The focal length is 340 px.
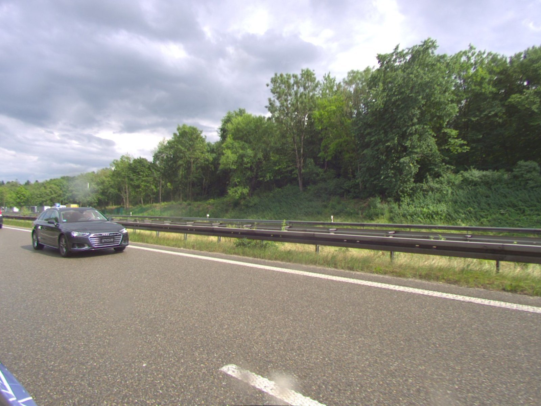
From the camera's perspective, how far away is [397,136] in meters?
32.4

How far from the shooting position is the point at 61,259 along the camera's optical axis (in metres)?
9.44

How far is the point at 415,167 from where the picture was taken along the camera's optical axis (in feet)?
104

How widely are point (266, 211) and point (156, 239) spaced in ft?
99.0

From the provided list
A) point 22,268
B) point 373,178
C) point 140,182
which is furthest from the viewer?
point 140,182

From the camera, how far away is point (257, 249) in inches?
388

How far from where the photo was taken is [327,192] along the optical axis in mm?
41338

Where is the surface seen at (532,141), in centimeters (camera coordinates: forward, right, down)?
(3637, 2796, -638)

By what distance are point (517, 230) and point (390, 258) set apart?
65.6 feet

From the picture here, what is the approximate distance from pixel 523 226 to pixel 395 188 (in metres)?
10.1

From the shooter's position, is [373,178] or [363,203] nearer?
[373,178]

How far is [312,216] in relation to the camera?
3819 cm

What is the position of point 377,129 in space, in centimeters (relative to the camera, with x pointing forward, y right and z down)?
(3363, 1059, -709)

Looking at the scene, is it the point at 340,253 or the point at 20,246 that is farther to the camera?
the point at 20,246

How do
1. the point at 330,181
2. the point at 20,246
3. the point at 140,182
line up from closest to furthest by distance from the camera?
the point at 20,246 < the point at 330,181 < the point at 140,182

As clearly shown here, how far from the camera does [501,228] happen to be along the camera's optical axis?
23109mm

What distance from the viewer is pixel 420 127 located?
107 feet

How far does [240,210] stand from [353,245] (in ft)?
128

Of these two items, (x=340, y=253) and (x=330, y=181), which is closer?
(x=340, y=253)

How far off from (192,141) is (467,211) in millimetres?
51276

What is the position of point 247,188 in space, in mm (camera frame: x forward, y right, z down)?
(46629, -3271, -1947)

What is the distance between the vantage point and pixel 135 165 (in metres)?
75.9

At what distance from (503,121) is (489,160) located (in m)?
4.47
